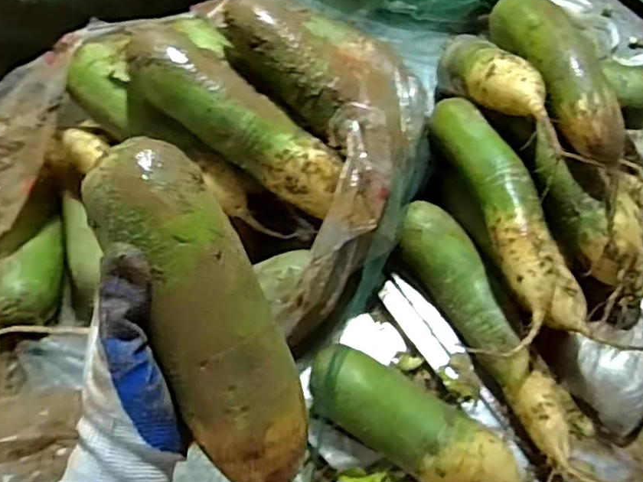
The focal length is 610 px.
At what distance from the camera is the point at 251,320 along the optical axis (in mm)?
358

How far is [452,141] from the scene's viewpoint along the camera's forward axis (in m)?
0.616

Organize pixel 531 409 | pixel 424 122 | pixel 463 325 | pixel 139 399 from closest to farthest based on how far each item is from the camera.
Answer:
pixel 139 399
pixel 531 409
pixel 463 325
pixel 424 122

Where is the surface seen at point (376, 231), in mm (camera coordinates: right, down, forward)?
(54, -10, 588)

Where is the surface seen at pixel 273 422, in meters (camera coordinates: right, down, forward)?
(-0.026, 0.104, 0.358)

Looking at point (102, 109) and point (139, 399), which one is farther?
point (102, 109)

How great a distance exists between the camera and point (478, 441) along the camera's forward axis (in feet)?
1.642

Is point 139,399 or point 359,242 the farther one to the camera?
point 359,242

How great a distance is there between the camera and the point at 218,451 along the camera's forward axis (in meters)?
0.356

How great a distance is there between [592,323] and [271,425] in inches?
13.36

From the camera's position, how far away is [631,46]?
848 mm

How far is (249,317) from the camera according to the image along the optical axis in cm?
35.7

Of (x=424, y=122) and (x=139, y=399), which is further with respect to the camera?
(x=424, y=122)

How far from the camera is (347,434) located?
539mm

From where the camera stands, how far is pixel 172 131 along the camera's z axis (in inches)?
23.58

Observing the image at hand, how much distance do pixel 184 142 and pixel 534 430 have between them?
1.374 ft

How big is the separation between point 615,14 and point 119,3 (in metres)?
0.753

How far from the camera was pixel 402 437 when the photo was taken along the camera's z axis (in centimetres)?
50.8

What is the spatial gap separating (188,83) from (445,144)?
0.861ft

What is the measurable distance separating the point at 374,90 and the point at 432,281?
220 mm

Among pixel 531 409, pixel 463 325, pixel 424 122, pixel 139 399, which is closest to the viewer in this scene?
pixel 139 399

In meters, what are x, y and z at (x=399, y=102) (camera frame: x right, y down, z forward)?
(0.089, -0.157, 0.673)

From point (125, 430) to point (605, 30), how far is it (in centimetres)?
86.7
